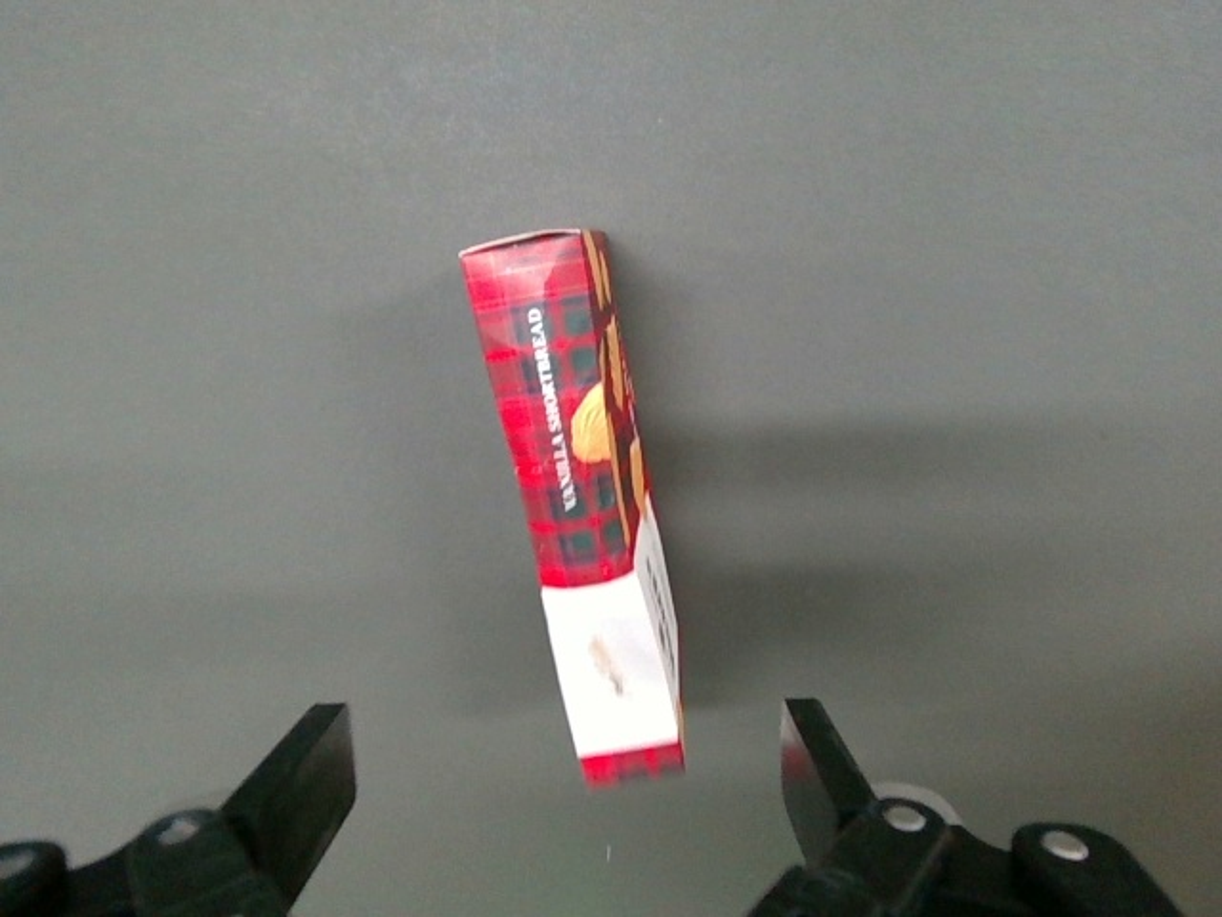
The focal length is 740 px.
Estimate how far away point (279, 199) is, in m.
0.329
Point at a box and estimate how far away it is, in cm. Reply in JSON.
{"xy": [537, 285], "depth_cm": 23.8}
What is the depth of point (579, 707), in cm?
28.5
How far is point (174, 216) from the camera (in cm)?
33.2
